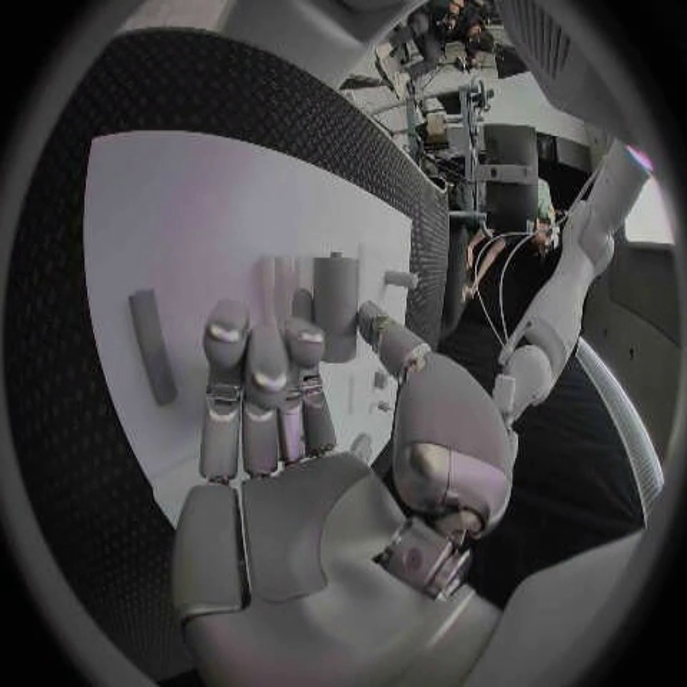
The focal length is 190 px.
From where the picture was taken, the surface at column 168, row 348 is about 8.9 centimeters away.
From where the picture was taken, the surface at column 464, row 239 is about 106.2 centimeters away.
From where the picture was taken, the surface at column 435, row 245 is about 43.9 centimeters away.
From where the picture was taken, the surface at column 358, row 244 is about 20.0 centimeters away.
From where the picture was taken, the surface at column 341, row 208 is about 17.2 centimeters away.
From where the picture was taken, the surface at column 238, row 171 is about 9.8 centimeters away.
